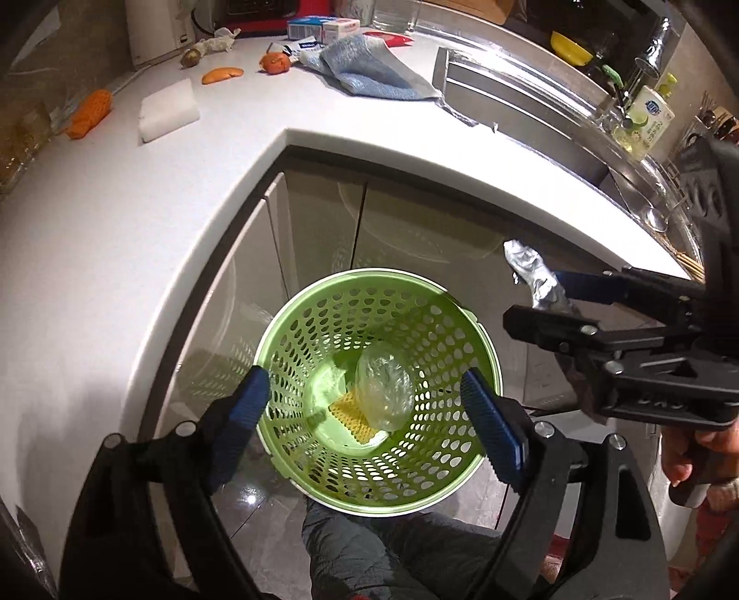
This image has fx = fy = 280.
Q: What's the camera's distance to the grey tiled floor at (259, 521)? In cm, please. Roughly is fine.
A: around 69 centimetres
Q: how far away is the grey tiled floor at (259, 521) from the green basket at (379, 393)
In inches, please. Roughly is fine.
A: around 28 inches
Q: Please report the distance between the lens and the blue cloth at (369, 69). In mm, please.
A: around 202 millimetres
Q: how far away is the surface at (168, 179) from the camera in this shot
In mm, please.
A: around 155 millimetres
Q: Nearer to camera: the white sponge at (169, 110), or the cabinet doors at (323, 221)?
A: the white sponge
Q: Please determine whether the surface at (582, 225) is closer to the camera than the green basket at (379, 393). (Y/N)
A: Y
